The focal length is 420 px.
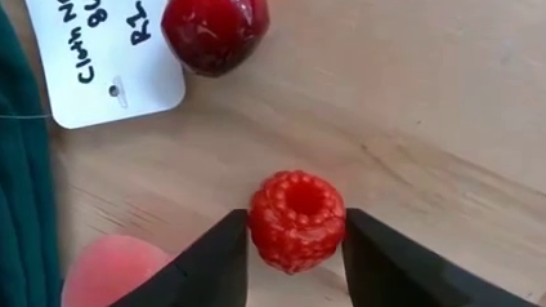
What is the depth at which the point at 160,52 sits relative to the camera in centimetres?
10.2

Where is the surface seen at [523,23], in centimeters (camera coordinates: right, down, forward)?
(5.4, -2.8, 9.1)

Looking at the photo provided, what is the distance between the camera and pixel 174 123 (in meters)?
0.110

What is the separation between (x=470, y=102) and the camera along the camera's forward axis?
0.098 metres

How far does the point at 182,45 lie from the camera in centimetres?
8.6

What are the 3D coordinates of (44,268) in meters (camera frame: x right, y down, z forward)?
(-0.069, 0.035, 0.124)

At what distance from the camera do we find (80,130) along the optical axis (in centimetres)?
11.5

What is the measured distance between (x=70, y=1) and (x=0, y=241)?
0.236 feet

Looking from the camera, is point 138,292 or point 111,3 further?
point 111,3

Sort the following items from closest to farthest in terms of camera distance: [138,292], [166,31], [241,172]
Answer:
1. [138,292]
2. [166,31]
3. [241,172]

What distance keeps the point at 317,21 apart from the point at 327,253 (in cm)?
5.4

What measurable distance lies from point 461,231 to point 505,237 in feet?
0.035

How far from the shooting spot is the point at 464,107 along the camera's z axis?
9.8cm

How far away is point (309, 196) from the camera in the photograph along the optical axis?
0.099 m

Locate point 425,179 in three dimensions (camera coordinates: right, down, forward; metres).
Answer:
(0.038, 0.007, 0.105)

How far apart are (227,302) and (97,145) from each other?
2.59 inches

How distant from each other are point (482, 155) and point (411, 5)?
39mm

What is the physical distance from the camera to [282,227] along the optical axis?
95 mm

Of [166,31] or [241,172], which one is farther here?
[241,172]

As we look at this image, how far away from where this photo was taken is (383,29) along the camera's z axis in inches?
3.75

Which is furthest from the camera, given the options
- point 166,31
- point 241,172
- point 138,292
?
point 241,172

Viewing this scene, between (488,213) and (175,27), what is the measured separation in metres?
0.087

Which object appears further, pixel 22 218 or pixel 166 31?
pixel 22 218
